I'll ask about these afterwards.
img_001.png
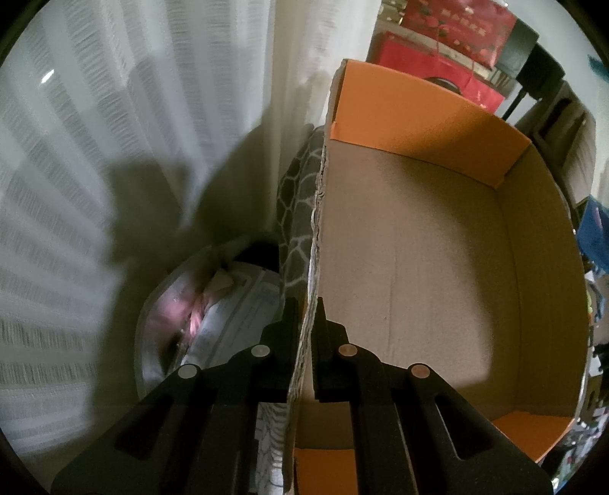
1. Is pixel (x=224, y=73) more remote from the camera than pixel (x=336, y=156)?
No.
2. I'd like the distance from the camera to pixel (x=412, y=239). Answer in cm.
19cm.
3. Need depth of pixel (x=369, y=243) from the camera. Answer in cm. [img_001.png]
18cm.
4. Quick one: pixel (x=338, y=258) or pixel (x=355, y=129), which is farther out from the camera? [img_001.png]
Pixel (x=355, y=129).
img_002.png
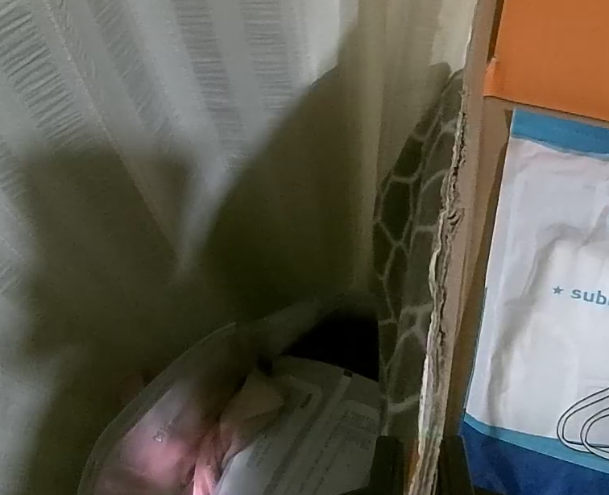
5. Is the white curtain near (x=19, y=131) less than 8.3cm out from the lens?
No.
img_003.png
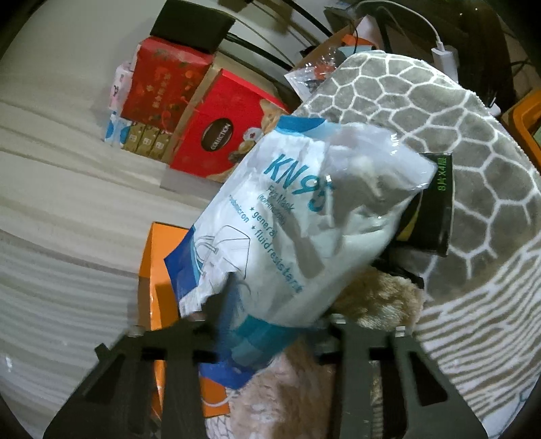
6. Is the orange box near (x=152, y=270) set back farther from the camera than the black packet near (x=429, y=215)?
Yes.
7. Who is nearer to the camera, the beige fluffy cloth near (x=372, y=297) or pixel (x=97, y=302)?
The beige fluffy cloth near (x=372, y=297).
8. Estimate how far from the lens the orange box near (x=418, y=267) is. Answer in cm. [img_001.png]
18cm.
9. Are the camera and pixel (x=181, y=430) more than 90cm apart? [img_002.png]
No.
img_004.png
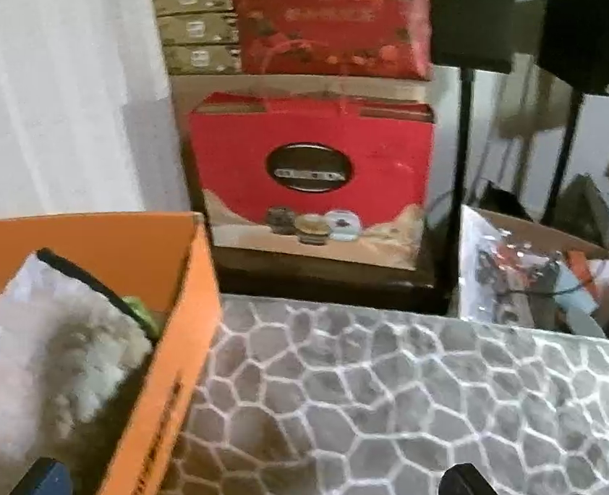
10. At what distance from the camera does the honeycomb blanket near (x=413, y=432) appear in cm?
26cm.
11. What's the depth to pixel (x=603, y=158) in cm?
90cm.
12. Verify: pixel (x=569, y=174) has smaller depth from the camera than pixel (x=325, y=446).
No.
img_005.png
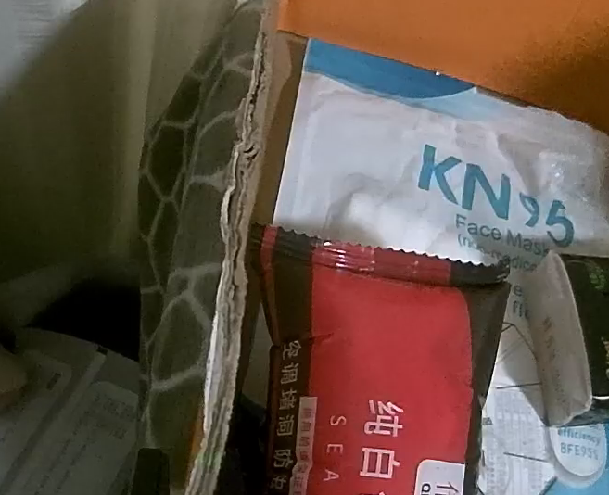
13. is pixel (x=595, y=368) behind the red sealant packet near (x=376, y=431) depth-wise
Yes.
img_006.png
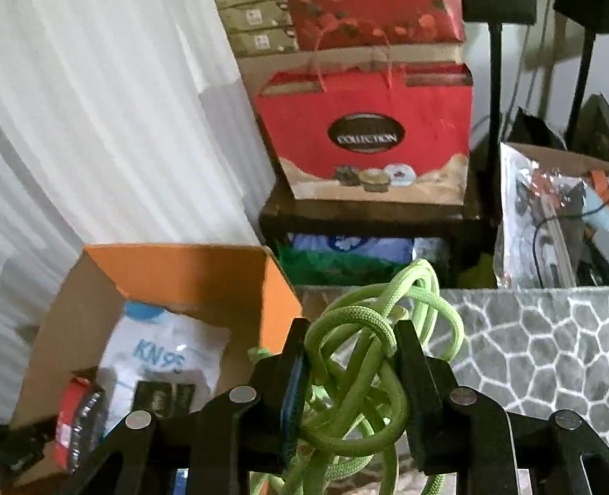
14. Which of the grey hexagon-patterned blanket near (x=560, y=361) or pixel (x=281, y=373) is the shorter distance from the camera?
Pixel (x=281, y=373).
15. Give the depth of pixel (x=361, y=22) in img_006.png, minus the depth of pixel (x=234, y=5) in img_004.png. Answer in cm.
-13cm.
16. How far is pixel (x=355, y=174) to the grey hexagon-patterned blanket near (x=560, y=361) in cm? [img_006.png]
45cm.
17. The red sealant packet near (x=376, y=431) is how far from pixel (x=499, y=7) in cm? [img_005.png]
18cm.
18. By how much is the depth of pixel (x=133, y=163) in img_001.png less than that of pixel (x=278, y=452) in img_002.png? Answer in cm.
28cm.
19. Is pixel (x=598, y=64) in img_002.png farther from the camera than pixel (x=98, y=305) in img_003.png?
No.
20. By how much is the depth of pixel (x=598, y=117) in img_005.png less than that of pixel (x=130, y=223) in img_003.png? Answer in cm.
24cm.
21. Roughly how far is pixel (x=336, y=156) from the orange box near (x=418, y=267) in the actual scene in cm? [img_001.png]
13cm.
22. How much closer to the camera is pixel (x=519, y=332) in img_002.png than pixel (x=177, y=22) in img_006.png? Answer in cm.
30cm.
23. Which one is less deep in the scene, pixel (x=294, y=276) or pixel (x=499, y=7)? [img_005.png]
Pixel (x=294, y=276).
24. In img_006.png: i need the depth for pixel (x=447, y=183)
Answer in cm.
56cm.
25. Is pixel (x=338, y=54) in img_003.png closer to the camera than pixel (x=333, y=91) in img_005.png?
No.
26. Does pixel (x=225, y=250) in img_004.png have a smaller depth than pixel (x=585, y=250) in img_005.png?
No.
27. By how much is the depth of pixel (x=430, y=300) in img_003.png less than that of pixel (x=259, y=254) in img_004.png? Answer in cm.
63cm.
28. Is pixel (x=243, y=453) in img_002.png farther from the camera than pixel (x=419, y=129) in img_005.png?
Yes.
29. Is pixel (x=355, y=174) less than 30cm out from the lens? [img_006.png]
No.
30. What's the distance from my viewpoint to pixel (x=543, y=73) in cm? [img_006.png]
70cm.
